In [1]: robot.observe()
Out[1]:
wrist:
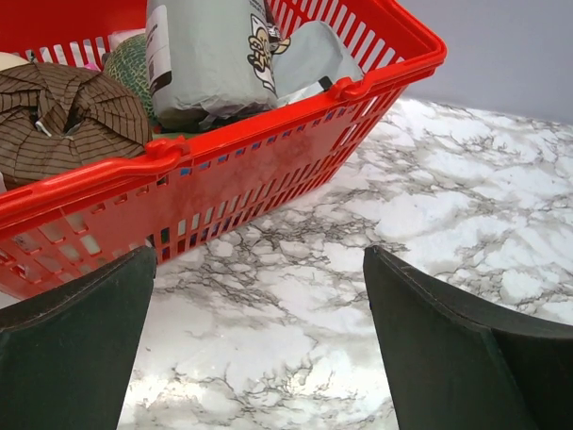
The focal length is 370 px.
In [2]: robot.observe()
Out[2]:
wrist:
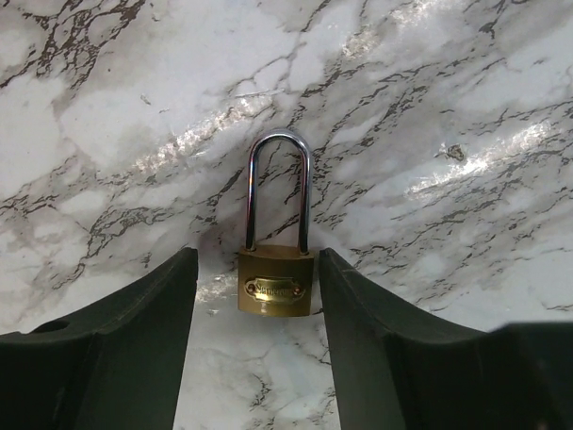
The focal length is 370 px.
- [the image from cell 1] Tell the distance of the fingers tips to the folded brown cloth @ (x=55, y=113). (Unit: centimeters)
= 18.1
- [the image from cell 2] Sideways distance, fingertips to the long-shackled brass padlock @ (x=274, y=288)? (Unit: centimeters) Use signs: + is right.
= +0.7
